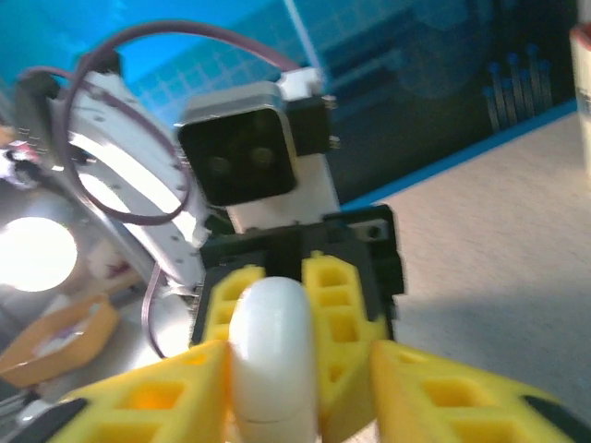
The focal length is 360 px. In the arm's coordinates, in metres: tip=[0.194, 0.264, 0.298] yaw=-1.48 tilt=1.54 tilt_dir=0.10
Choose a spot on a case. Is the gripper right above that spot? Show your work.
Case: pixel (270, 346)
Spot straight below the gripper: (302, 359)
Gap right in the picture ~ -0.003 m
Gap up in the picture ~ -0.006 m (as if seen from straight overhead; perspective puts the point's pixel above the landing spot)
Picture right, in the arm's axes = (cos(yaw), sin(yaw)) = (cos(-1.48), sin(-1.48)) = (0.091, -0.996)
Picture up, in the arm's axes = (-sin(yaw), cos(yaw)) = (0.996, 0.091)
Move = gap right * picture right + gap up * picture up = -0.003 * (0.091, -0.996) + (-0.006) * (0.996, 0.091) = (-0.006, 0.002) m
Target = tip + move = (0.194, 0.264) + (-0.006, 0.002) = (0.188, 0.266) m
Length of the move = sqrt((-0.006)**2 + 0.002**2) = 0.006 m
Lined up (within 0.02 m)? 0.006 < 0.02, so yes
